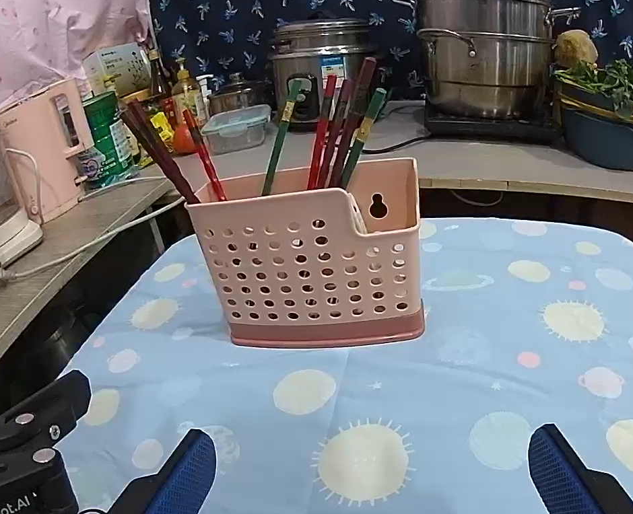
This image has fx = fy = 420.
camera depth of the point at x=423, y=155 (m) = 0.704
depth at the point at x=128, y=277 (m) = 0.751
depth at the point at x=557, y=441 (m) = 0.077
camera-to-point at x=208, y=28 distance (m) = 1.125
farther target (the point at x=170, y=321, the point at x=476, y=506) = point at x=170, y=321
